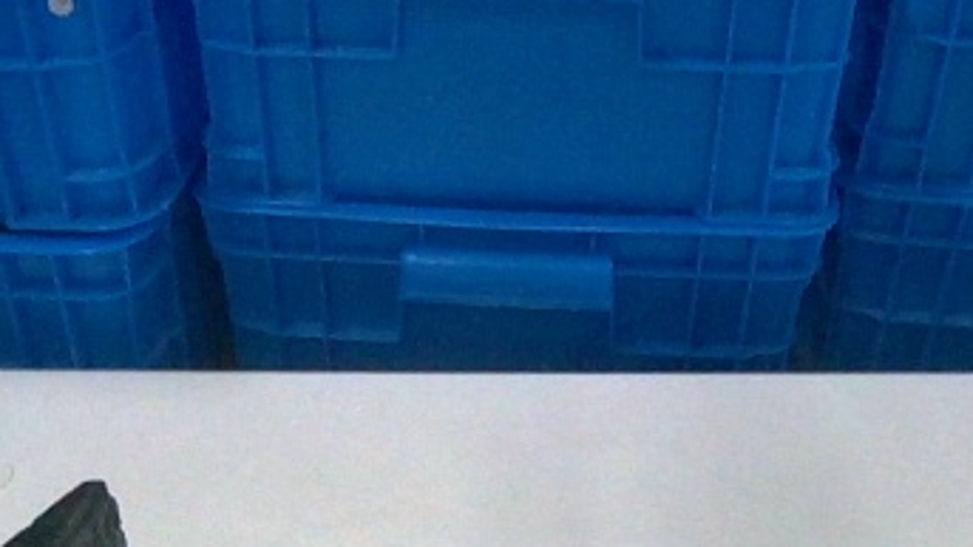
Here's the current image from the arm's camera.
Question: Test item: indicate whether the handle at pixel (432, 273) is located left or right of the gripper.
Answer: left

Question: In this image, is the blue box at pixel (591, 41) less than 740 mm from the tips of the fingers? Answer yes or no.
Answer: yes

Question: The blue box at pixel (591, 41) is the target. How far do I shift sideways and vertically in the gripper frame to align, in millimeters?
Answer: 35 to the right / 109 down

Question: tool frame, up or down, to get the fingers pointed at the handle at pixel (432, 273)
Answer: down

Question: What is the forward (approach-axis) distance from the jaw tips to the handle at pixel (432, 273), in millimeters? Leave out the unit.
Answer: 389

